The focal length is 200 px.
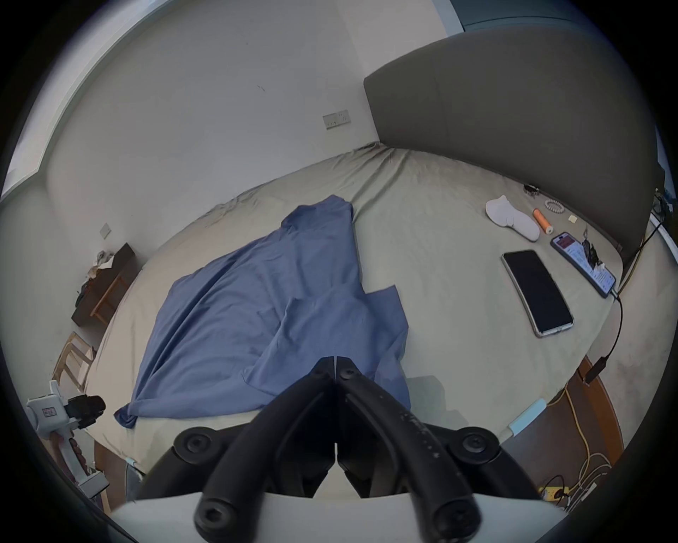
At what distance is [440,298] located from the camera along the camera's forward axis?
257 mm

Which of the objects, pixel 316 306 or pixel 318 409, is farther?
pixel 316 306

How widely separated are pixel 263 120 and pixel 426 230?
1.271 metres

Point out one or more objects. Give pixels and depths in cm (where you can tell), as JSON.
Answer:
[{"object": "grey headboard", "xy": [513, 109]}, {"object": "white sock", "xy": [511, 218], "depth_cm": 29.5}, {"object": "orange tube", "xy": [543, 220]}]

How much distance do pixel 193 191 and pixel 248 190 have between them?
428 millimetres

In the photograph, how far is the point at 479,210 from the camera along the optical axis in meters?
0.370

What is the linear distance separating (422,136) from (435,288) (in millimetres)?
850

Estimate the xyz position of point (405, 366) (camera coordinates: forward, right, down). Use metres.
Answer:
(0.207, 0.076, 0.109)

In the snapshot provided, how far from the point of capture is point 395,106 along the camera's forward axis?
2.612 ft

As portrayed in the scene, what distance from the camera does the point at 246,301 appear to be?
1.214ft

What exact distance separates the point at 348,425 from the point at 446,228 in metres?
0.385

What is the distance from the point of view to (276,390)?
208 mm

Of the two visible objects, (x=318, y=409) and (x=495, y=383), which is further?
(x=495, y=383)

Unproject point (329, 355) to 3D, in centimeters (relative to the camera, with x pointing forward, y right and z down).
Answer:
(22.7, -1.2, 10.0)

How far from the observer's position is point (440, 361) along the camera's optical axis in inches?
7.74

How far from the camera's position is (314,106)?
1012 millimetres

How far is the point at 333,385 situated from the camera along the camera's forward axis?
0.082 metres

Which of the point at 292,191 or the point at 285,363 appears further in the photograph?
the point at 292,191
